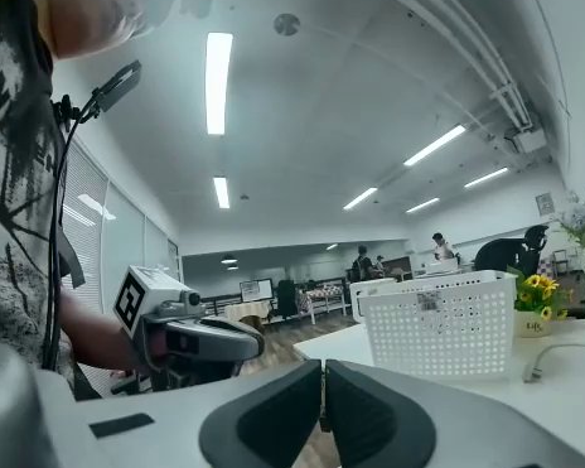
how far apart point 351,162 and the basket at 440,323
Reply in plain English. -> 4.61 m or so.
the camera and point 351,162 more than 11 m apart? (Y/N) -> N
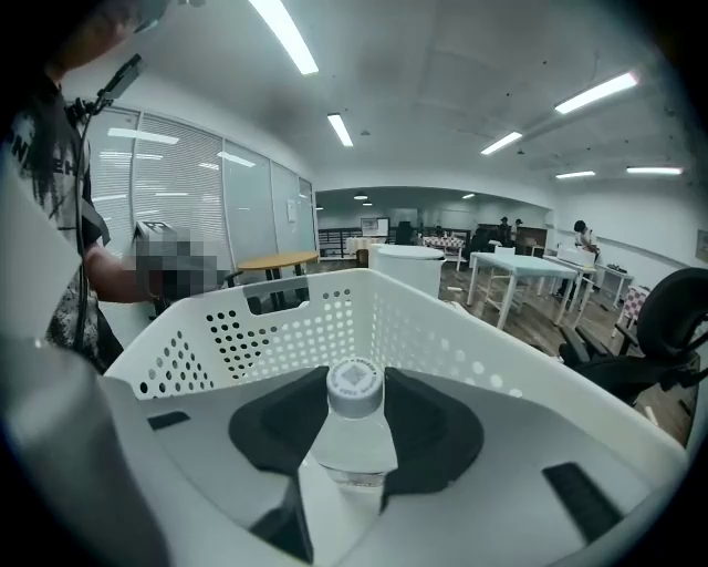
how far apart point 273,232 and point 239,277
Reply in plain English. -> 1.15 m or so.
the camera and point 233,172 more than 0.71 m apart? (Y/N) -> Y
